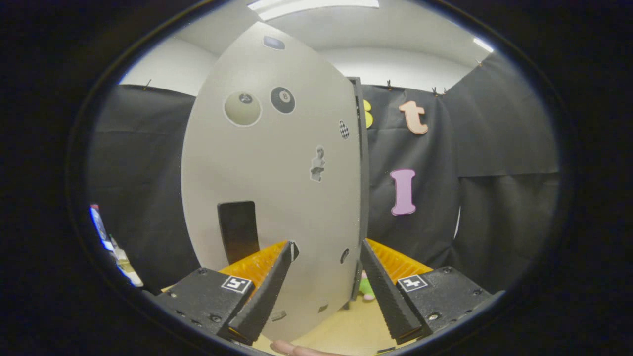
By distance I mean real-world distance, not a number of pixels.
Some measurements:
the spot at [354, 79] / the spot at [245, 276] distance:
55 cm
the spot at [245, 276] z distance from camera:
8 cm
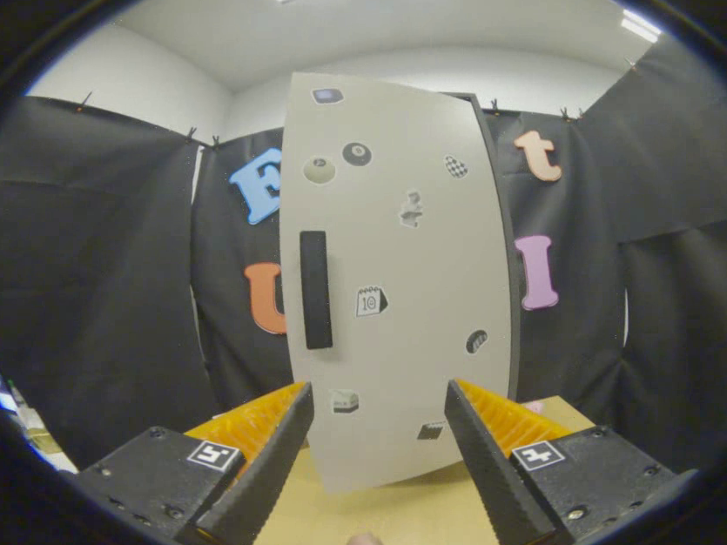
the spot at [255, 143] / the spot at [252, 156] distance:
8 cm
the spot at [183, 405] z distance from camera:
79 cm
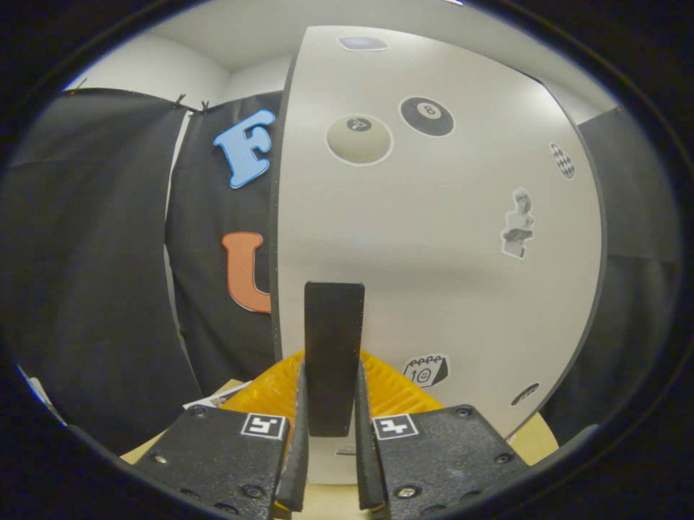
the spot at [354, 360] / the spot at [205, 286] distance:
82 cm
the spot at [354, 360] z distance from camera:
12 cm
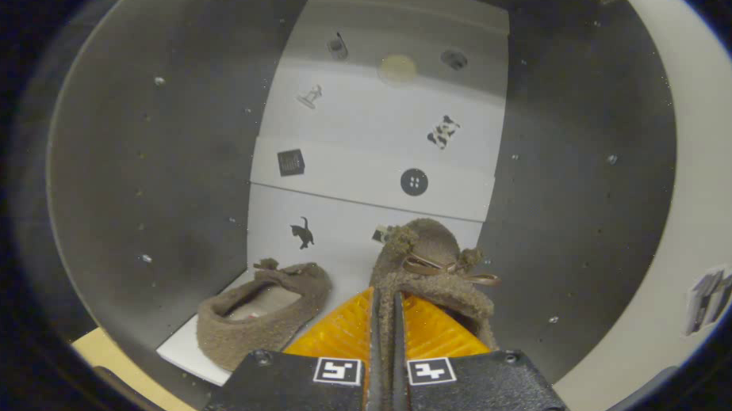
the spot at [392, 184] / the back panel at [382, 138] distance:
7 cm
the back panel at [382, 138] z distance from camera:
34 cm
